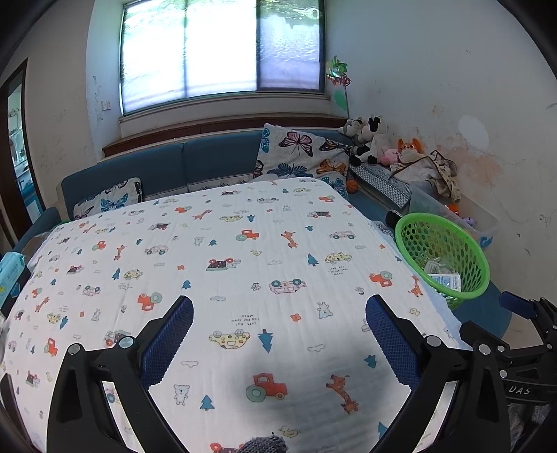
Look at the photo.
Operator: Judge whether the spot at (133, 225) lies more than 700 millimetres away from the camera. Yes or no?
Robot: No.
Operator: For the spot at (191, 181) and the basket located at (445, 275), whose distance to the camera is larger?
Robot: I think the spot at (191, 181).
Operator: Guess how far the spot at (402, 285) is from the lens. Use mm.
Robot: The spot at (402, 285) sits about 300 millimetres away.
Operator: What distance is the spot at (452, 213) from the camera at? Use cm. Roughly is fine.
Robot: Around 61 centimetres.
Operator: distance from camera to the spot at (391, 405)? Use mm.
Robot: I'd say 157 millimetres.
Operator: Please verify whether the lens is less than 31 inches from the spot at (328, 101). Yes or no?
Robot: No.
